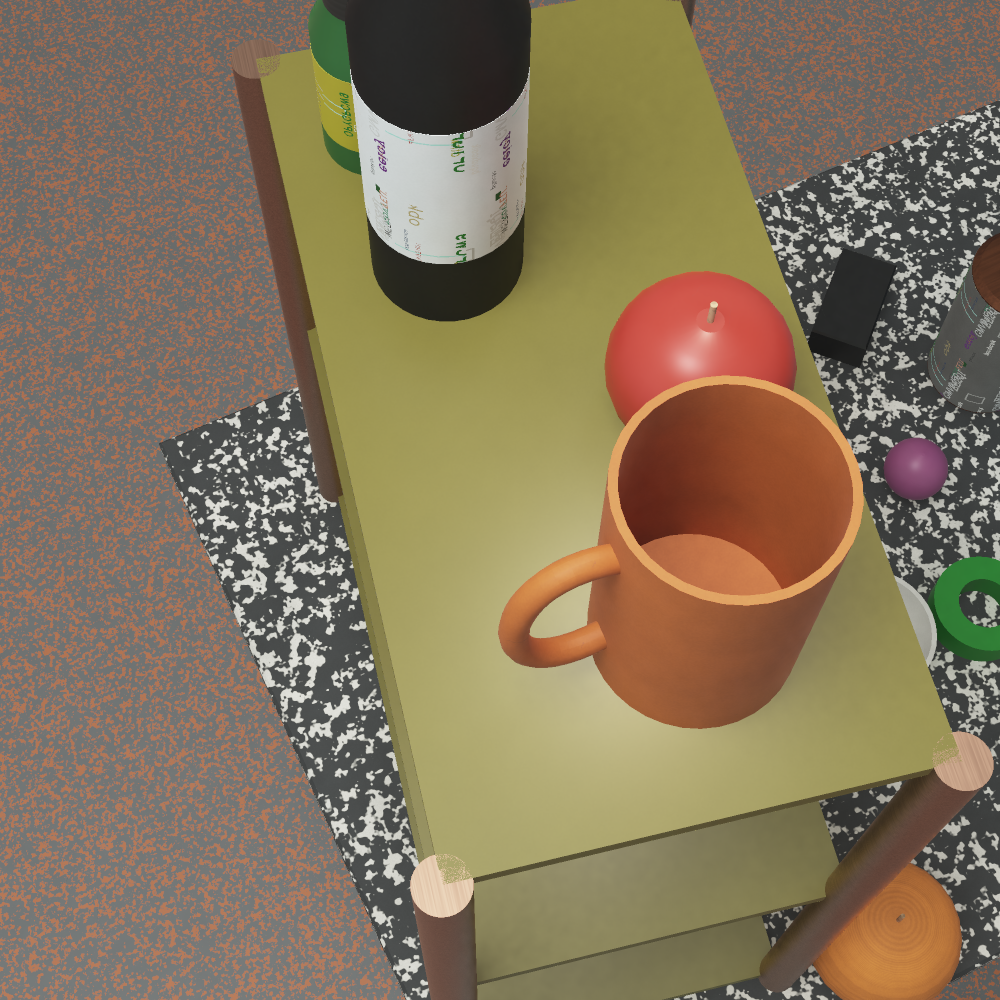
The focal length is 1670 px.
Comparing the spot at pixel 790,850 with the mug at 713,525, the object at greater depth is the spot at pixel 790,850.
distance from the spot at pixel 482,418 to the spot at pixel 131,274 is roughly 160.8 centimetres
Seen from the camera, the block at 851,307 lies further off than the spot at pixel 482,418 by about 47.6 centimetres.
